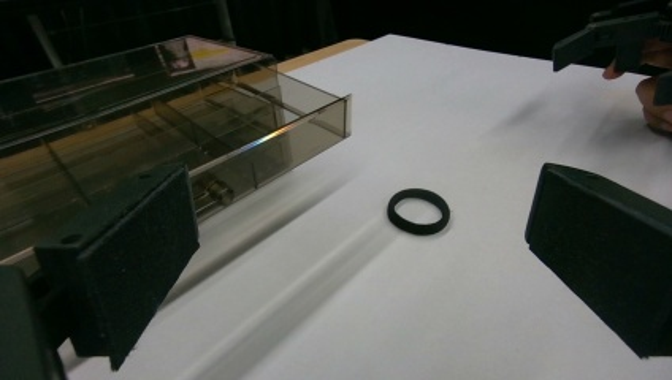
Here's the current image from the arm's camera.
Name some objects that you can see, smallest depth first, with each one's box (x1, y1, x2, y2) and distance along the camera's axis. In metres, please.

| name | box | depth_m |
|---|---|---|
| clear plastic organizer box | [0, 36, 350, 263] | 0.196 |
| black rubber ring | [387, 188, 450, 236] | 0.248 |

